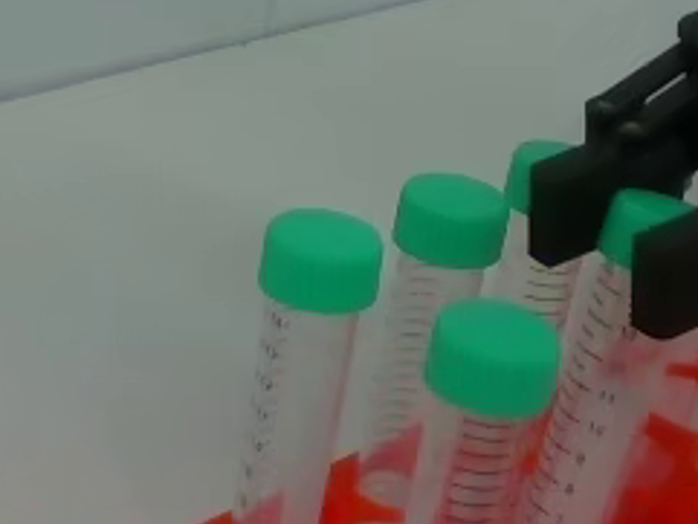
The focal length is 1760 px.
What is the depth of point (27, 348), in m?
0.49
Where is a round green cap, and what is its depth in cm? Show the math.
Position in the image: (493, 357)
Edge pixels: (429, 344), (556, 372)
Apparent span = sqrt((556 - 429)^2 + (372 - 344)^2) = 130 px
True span ≈ 2.0 cm
Distance from the camera = focal length * true span / apparent span = 1760 * 2.0 / 130 = 27.1 cm
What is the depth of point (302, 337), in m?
0.30
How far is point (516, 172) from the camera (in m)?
0.36
